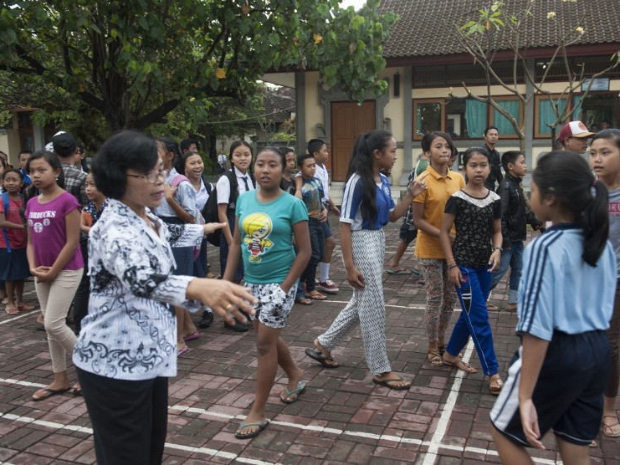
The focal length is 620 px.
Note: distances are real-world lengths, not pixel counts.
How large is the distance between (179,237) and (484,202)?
2.36 m

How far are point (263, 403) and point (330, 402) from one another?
0.62m

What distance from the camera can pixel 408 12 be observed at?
20.9 metres

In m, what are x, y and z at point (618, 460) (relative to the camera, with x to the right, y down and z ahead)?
(1.76, 1.30, 3.54)

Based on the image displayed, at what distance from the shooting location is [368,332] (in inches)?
181

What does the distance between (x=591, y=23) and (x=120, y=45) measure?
14172 mm

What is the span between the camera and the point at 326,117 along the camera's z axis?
19.8m

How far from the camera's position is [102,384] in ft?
8.24

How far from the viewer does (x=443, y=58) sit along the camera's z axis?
17.6 m

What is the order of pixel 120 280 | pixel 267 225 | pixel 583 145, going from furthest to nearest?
1. pixel 583 145
2. pixel 267 225
3. pixel 120 280

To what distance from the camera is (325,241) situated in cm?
791

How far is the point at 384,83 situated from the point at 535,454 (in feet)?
22.9

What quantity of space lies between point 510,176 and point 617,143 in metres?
2.64

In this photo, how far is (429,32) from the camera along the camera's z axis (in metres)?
19.1

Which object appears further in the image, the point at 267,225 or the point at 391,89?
the point at 391,89

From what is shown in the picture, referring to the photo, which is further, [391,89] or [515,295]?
[391,89]

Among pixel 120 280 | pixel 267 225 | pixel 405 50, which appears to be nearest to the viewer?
pixel 120 280

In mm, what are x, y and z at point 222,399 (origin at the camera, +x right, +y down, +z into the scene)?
(-637, 1223, 4578)

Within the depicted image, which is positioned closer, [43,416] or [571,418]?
[571,418]

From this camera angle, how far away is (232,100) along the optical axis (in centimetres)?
2371

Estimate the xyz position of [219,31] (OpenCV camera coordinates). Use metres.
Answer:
(-1.35, -3.00, 9.32)

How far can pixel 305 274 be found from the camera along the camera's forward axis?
7.51 m

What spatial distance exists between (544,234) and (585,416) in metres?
0.76
